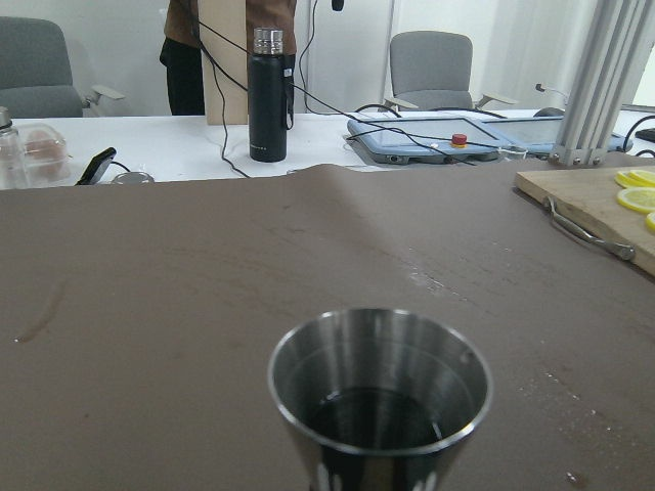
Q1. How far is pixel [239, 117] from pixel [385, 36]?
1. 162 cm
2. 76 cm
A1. 1

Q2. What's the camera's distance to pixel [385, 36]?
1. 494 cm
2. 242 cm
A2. 2

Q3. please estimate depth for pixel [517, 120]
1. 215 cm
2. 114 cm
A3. 2

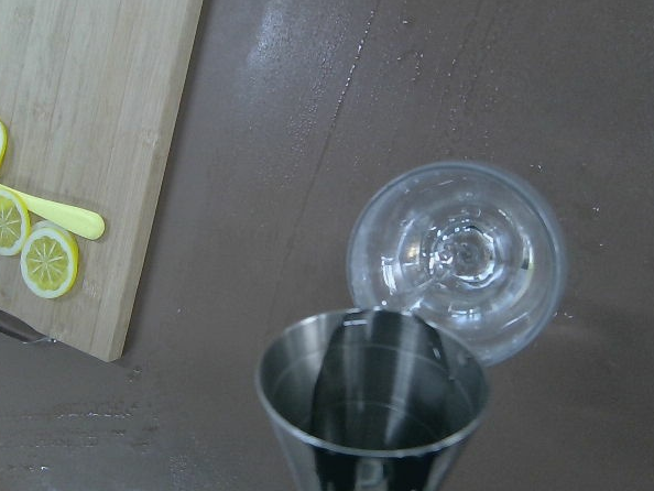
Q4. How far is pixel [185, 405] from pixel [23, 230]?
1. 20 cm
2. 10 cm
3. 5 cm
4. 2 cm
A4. 1

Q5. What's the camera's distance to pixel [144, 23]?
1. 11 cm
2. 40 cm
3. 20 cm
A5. 2

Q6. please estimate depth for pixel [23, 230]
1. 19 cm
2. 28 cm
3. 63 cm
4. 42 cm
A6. 4

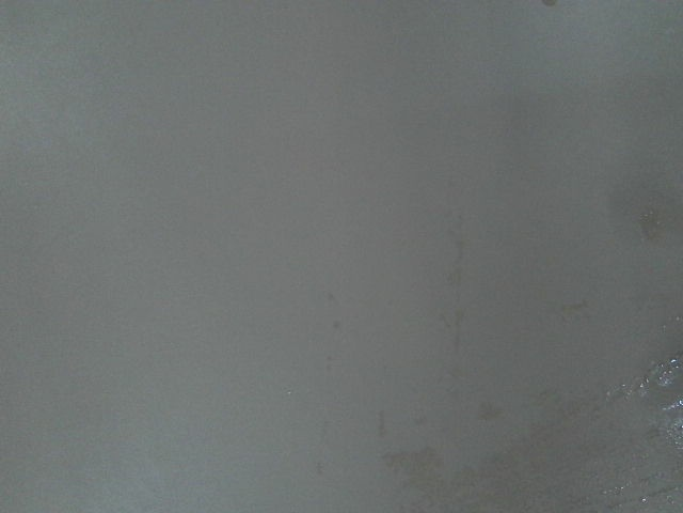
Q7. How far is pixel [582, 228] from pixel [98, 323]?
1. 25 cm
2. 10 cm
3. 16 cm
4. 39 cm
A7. 4

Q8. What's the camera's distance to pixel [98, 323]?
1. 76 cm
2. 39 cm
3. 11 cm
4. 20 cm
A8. 2

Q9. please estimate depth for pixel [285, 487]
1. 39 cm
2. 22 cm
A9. 1

